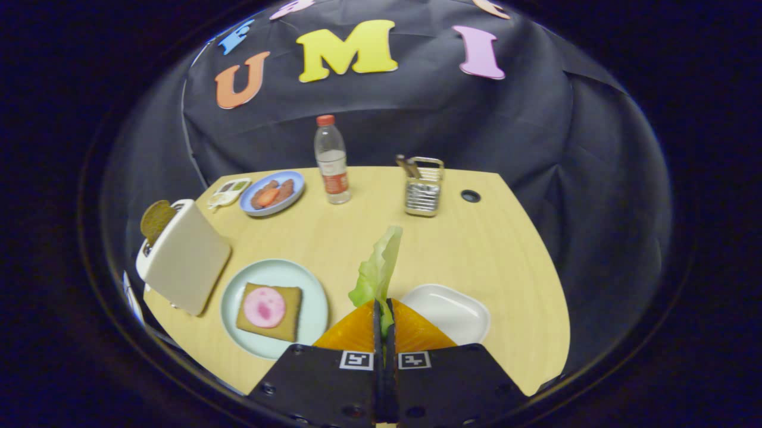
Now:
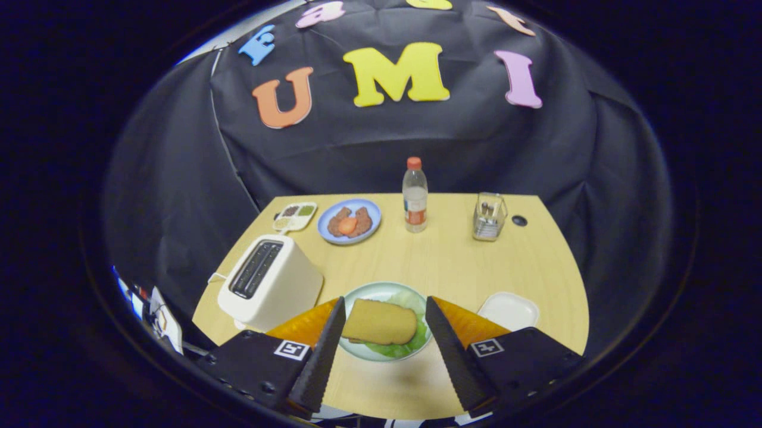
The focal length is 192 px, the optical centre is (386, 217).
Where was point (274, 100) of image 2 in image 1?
[230, 83]
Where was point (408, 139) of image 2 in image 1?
[350, 111]
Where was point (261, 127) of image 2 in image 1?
[216, 108]
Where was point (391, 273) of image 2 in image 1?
[296, 247]
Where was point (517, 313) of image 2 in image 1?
[456, 315]
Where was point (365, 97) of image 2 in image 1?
[311, 73]
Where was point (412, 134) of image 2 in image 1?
[354, 106]
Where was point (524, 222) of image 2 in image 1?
[476, 199]
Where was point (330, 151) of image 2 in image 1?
[272, 128]
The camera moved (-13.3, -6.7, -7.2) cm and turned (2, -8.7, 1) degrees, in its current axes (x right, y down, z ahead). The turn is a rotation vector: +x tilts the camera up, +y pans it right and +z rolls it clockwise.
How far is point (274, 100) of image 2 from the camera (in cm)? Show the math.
In image 1: (230, 83)
Lens distortion: too large to triangulate
Depth by eye ~ 55.2 cm
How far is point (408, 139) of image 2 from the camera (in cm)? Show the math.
In image 1: (350, 111)
Lens distortion: too large to triangulate
Depth by eye ~ 67.4 cm
